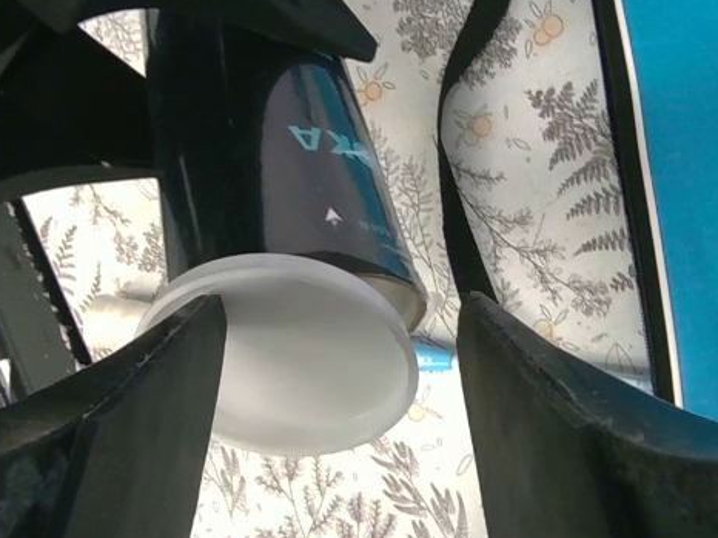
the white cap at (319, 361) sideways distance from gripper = 0.5 cm left
